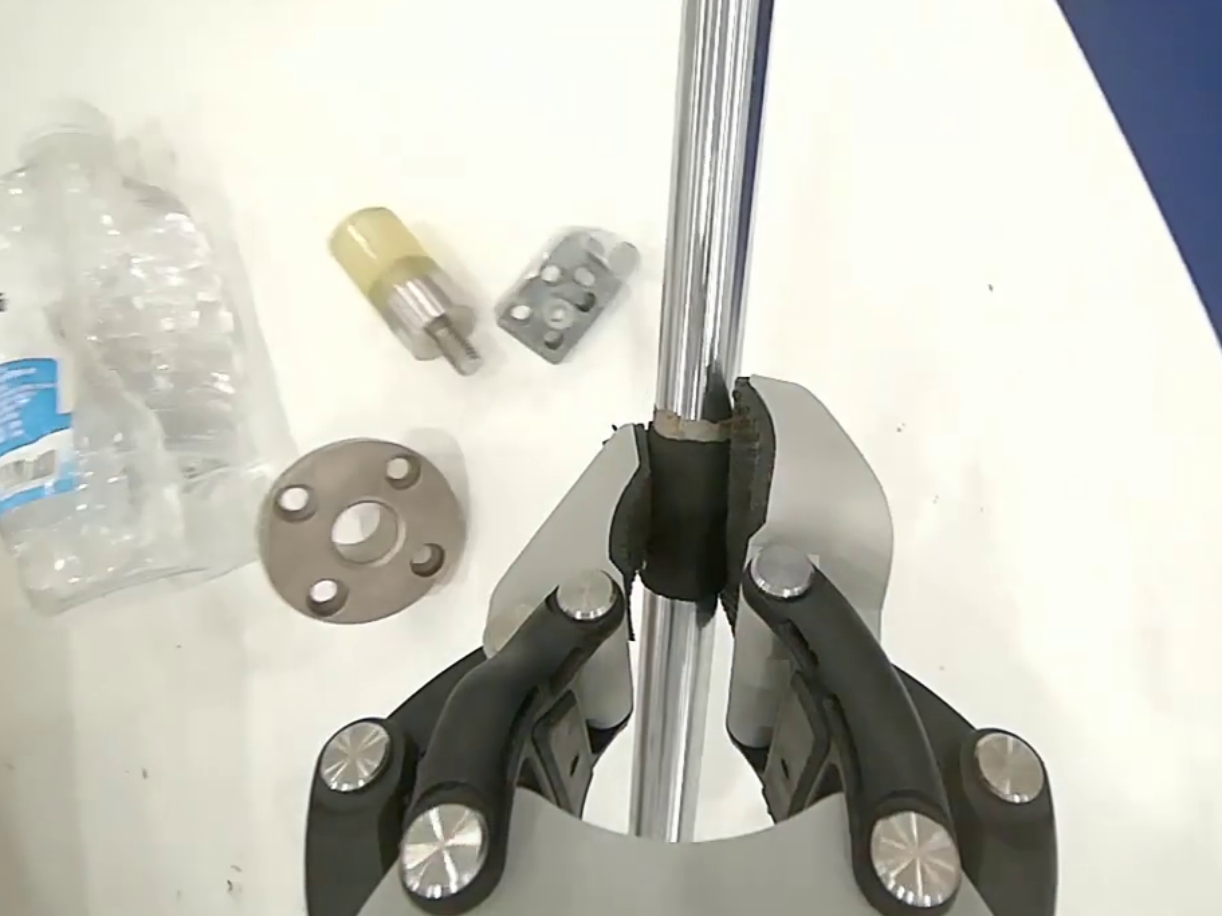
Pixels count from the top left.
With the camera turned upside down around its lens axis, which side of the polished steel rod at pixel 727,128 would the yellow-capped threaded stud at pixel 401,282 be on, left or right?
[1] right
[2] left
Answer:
1
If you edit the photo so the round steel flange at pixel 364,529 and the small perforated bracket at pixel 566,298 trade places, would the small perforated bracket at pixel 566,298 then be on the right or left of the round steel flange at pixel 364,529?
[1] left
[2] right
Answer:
1
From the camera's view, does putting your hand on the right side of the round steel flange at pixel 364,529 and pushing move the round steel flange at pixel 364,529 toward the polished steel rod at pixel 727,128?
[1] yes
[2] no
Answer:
2
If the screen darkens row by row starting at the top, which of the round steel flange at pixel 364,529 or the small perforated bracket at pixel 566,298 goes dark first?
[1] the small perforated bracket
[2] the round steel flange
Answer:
1
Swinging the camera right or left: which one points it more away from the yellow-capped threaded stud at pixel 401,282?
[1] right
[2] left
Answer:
1
